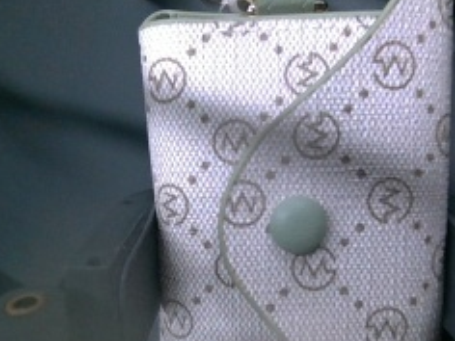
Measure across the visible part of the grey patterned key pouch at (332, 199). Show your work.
True span ≈ 5.4 cm
Endpoints: (157, 199), (446, 199)
Span in pixels = 446 − 157 = 289 px
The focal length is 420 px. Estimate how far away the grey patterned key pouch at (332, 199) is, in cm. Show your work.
Depth = focal length × true span / span in pixels = 420 × 5.4 / 289 = 7.8 cm
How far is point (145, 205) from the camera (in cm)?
8.7
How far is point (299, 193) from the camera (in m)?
0.075
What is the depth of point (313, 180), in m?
0.074
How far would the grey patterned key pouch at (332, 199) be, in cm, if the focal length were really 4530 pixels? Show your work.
Depth = focal length × true span / span in pixels = 4530 × 5.4 / 289 = 84.6 cm
